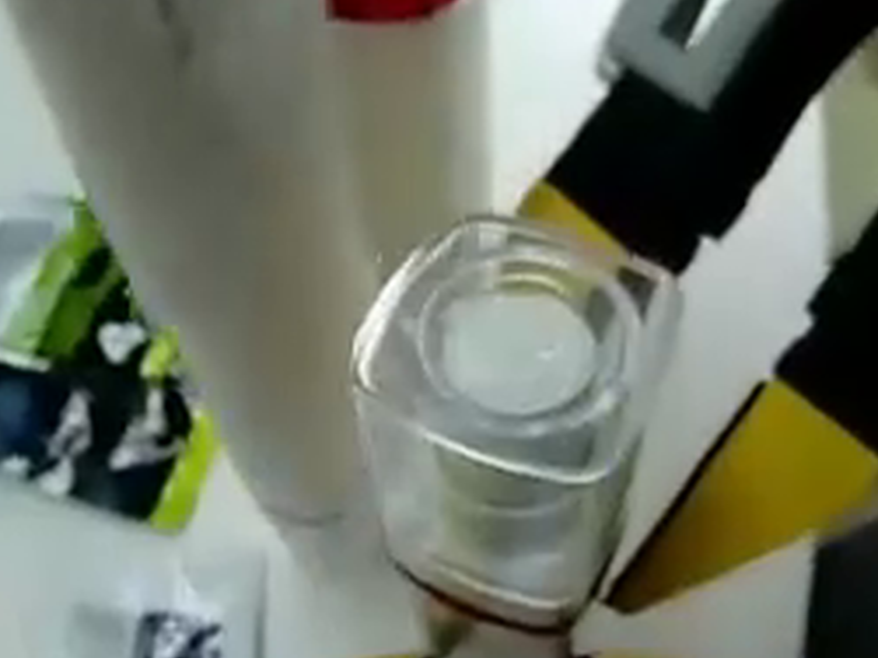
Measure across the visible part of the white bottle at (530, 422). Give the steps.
Real span ≈ 3.1 cm
Edges: (351, 372), (638, 453)
Apparent span = √((638 − 351)² + (453 − 372)²) = 298 px
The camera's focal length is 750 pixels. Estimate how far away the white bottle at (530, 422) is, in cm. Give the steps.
Distance from the camera = focal length × real span ÷ apparent span = 750 × 3.1 ÷ 298 = 7.8 cm
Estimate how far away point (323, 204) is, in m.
0.103
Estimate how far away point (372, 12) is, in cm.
10.9
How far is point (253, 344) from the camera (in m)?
0.104
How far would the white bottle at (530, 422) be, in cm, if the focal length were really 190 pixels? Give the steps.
Distance from the camera = focal length × real span ÷ apparent span = 190 × 3.1 ÷ 298 = 2.0 cm
